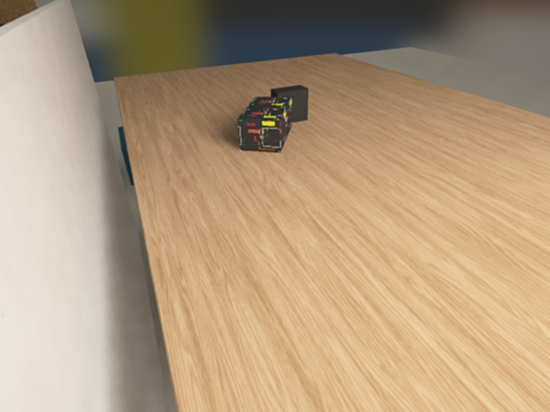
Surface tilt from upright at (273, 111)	90 degrees
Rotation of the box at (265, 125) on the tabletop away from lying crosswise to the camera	79 degrees
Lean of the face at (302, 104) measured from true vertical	0 degrees
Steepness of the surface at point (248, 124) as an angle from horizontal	90 degrees
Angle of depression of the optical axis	33 degrees
